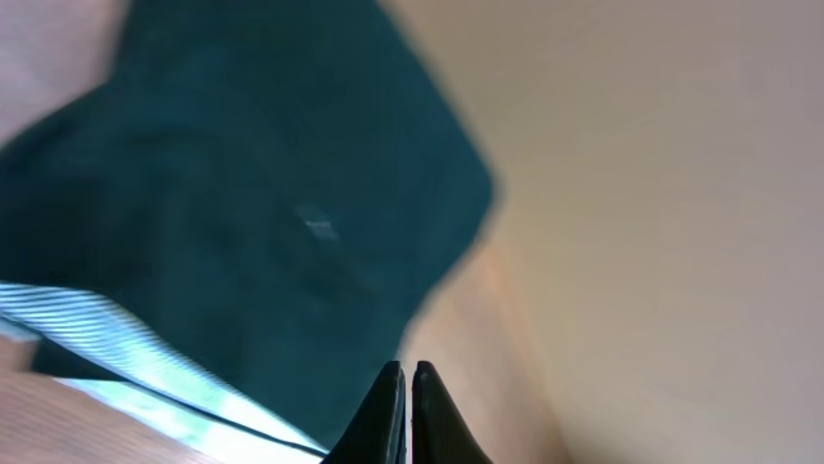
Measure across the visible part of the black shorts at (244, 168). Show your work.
Actual size ≈ 26.6 cm
Edge pixels: (93, 91), (445, 272)
Size in pixels = √((445 - 93)² + (272 - 91)²) = 396 px
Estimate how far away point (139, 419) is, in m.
0.23
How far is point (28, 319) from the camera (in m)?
0.18
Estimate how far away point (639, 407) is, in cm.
66.5
